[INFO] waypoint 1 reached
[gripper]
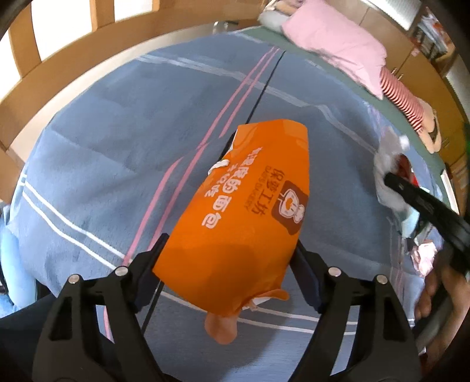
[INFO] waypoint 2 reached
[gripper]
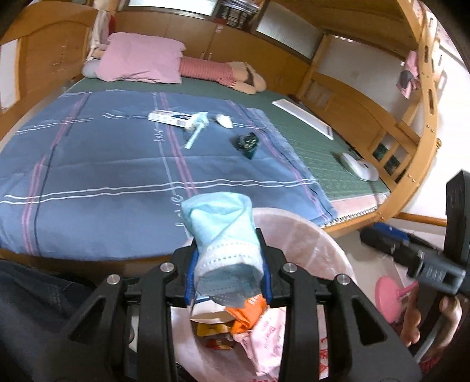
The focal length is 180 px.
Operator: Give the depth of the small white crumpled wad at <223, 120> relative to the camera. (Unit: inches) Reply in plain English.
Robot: Relative to the camera, the small white crumpled wad at <223, 120> sits at a depth of 22.7 inches.
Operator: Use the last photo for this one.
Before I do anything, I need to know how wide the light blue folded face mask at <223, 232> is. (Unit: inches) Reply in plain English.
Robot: The physical width of the light blue folded face mask at <223, 232> comes out to 1.3 inches.
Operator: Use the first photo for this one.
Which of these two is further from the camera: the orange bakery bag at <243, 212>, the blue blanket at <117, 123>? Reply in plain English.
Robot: Of the orange bakery bag at <243, 212> and the blue blanket at <117, 123>, the one farther from the camera is the blue blanket.
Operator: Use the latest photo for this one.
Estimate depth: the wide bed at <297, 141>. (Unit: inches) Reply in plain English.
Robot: The wide bed at <297, 141> is at a depth of 30.0 inches.
